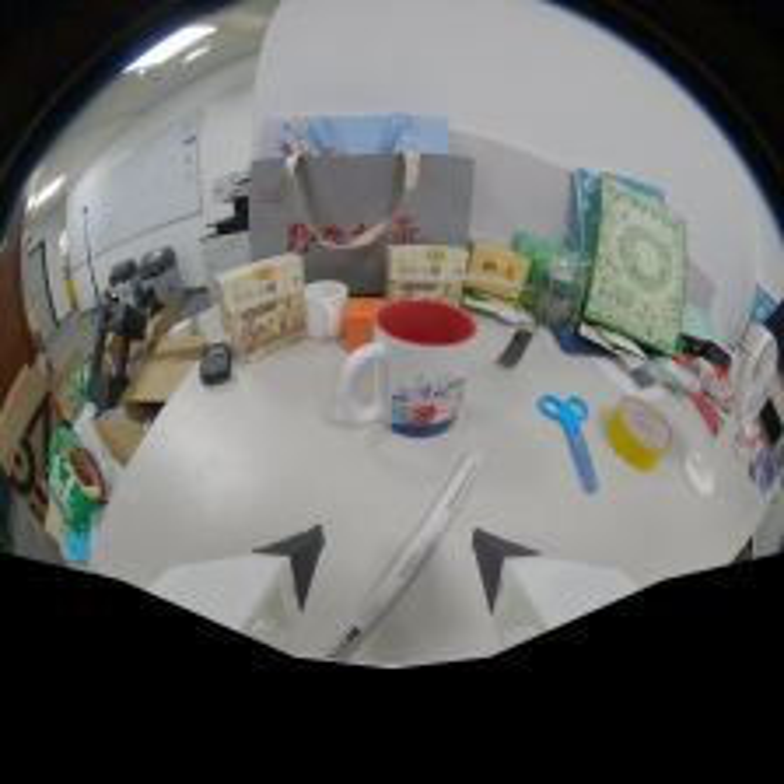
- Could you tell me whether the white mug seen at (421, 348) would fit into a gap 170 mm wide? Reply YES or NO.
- YES
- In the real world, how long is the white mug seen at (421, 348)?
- 119 mm
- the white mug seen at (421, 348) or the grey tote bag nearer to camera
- the white mug
